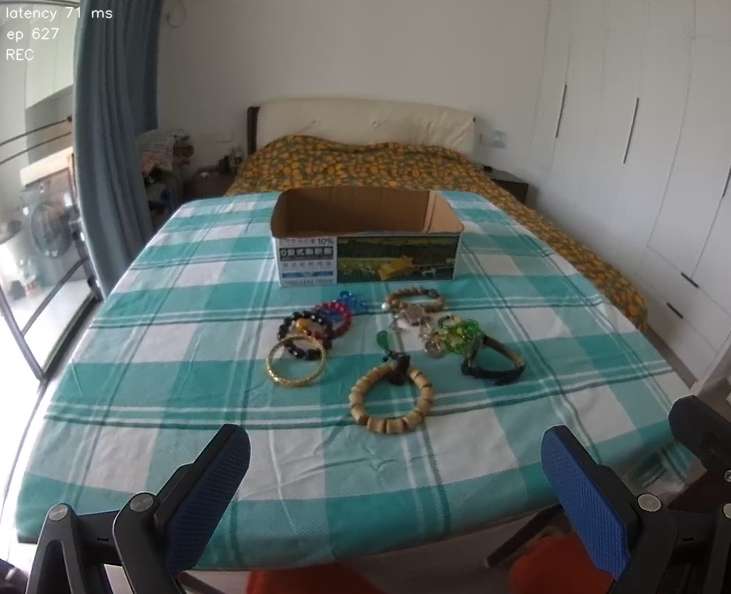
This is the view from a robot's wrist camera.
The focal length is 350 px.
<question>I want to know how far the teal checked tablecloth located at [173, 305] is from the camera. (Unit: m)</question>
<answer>approx. 0.47 metres</answer>
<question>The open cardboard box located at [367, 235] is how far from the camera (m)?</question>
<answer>approx. 0.48 metres</answer>
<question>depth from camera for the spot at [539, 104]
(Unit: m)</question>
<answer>approx. 2.47 metres</answer>
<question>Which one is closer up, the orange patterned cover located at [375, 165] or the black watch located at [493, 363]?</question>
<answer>the black watch</answer>
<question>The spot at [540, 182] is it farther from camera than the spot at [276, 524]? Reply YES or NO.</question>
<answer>YES</answer>
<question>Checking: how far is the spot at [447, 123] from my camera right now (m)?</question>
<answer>approx. 2.42 metres</answer>
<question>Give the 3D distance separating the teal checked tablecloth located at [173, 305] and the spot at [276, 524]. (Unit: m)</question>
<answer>approx. 0.36 metres</answer>
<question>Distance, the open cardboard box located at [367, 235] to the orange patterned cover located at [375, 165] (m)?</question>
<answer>approx. 1.91 metres</answer>
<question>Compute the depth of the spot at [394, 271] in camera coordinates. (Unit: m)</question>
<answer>approx. 0.52 metres</answer>
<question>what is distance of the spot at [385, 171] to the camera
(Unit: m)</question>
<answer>approx. 2.21 metres</answer>
